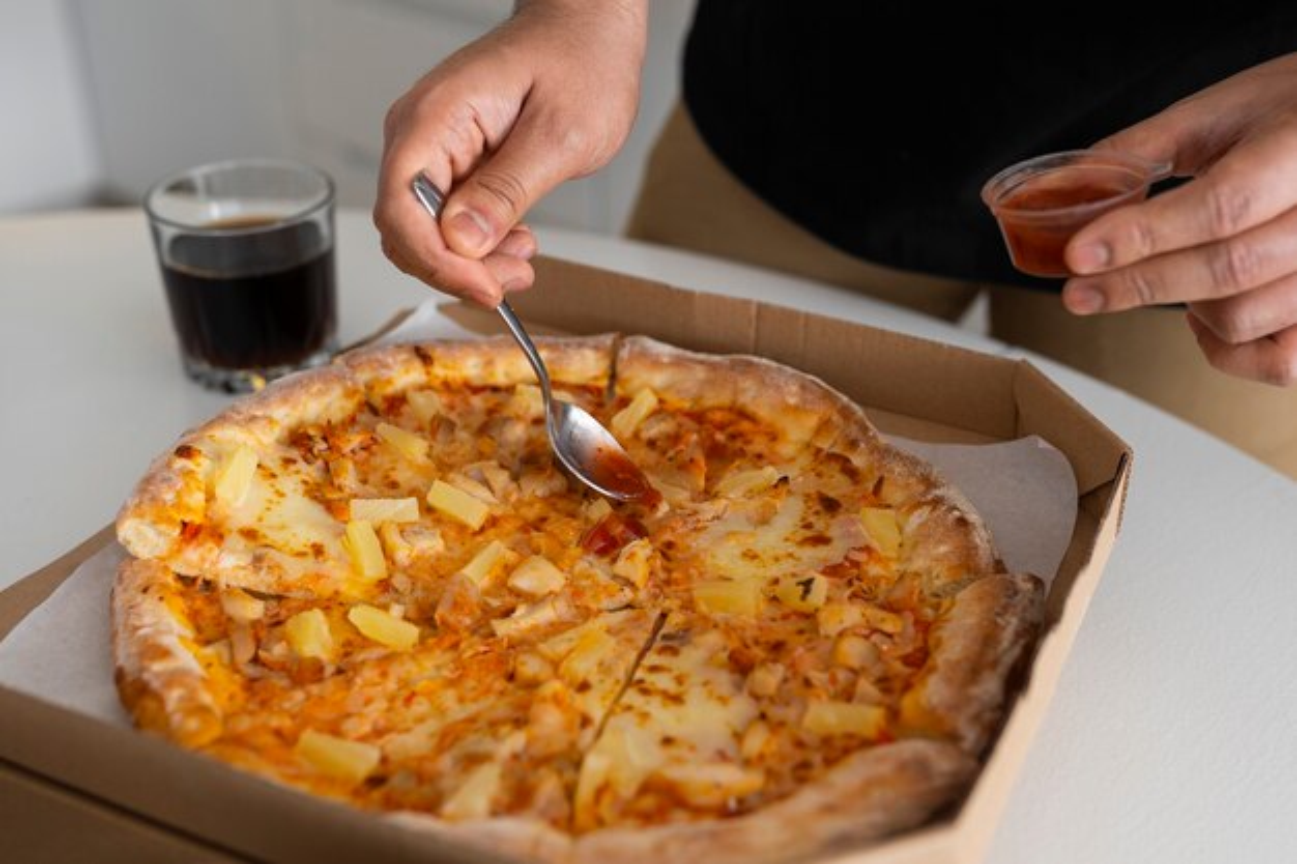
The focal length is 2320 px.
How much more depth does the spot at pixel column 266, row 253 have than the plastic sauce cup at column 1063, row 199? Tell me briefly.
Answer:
13.2 cm.
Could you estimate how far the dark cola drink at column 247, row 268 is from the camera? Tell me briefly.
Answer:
Roughly 89.6 cm from the viewpoint.
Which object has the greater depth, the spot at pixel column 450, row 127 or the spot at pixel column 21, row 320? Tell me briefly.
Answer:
The spot at pixel column 21, row 320 is the farther one.
